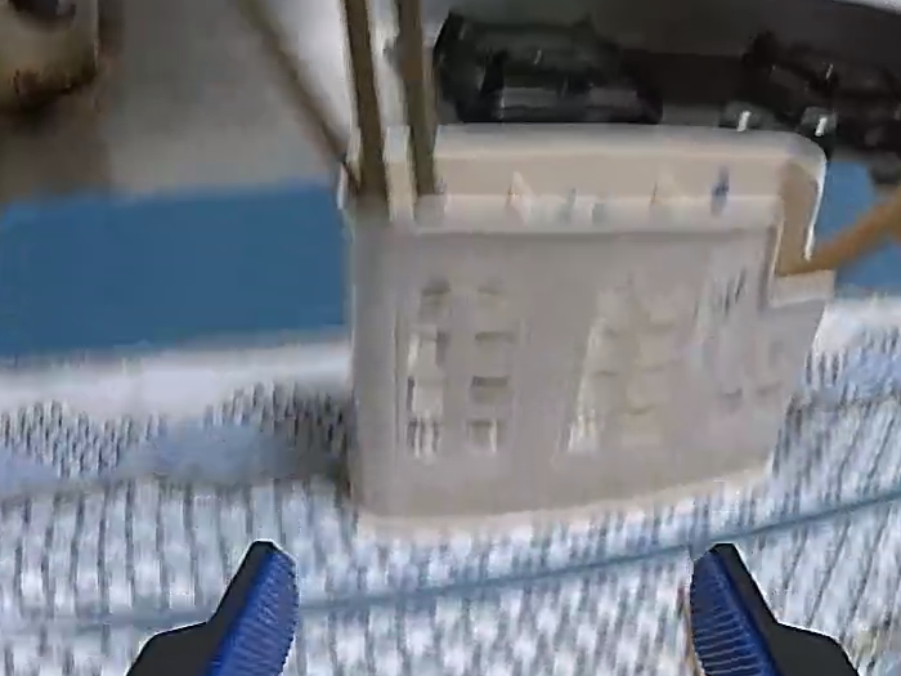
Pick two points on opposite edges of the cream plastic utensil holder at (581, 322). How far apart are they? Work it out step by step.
Physical span: about 15.2 cm
Edge pixels: (589, 129), (593, 506)
Apparent span = sqrt((593 - 589)^2 + (506 - 129)^2) = 377 px
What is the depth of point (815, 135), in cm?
79.6
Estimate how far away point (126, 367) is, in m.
0.381
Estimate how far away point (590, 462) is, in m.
0.310
